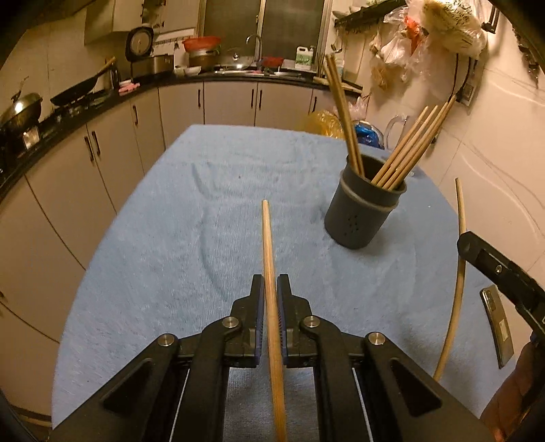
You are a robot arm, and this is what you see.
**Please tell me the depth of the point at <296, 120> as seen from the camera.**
Approx. 52.1 inches

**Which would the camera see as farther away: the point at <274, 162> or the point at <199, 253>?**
The point at <274, 162>

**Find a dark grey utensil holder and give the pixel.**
<360, 214>

